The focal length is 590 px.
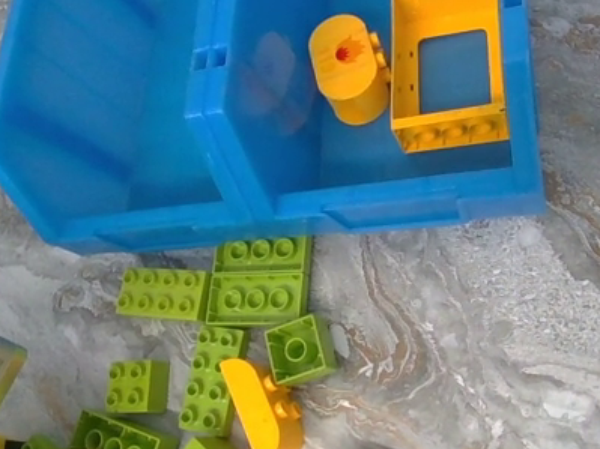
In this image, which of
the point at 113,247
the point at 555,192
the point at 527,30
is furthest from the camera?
the point at 113,247

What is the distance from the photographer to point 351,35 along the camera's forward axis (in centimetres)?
36.7

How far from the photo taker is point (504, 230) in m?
0.322

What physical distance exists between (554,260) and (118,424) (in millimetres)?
277

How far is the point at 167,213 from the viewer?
1.159ft

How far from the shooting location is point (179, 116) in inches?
17.76

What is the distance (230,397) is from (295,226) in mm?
110

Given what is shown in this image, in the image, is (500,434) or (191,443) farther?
(191,443)

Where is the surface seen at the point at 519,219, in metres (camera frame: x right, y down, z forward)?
(0.124, -0.003, 0.320)

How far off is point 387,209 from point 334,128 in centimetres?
10.2

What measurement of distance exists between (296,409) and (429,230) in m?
0.128

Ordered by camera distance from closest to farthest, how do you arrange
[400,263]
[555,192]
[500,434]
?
[500,434], [555,192], [400,263]

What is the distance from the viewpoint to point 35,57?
387 millimetres

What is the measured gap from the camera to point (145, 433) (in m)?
0.353

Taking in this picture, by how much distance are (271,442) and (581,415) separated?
0.523ft

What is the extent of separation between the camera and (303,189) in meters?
0.359

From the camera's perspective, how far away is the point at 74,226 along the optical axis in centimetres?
38.4

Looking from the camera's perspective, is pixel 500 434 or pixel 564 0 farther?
pixel 564 0

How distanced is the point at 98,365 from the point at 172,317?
7.7 cm

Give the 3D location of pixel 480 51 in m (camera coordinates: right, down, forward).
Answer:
(0.113, -0.108, 0.361)

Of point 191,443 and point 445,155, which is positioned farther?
point 445,155

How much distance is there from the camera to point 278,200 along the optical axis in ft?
1.068

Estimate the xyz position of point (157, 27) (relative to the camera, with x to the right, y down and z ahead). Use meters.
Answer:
(-0.113, -0.157, 0.493)
